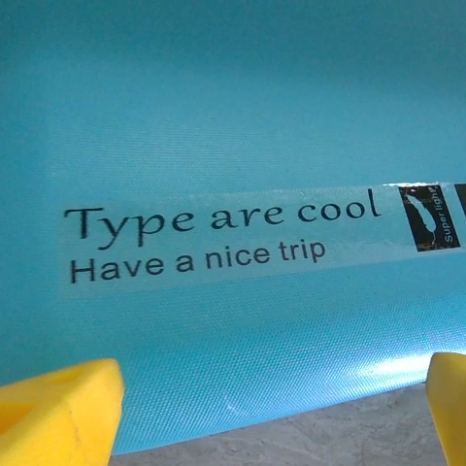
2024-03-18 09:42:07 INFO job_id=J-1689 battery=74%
(1) Left or right: where is the suitcase at pixel <243, 87> relative to the jaws? Answer in JSON.
Solution: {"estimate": "left"}
(2) How much does the wrist need to advance for the fingertips to be even with the suitcase at pixel <243, 87>? I need it in inches. Answer in JSON.
Solution: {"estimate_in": 4.0}
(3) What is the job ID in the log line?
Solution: The job ID is J-1689.
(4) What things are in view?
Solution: A blue textured object, a clear printed sticker, yellow gripper fingers and a grey surface.
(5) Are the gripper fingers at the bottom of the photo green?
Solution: No, the gripper fingers are yellow.
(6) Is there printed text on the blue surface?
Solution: Yes, there is dark printed text on the blue surface.
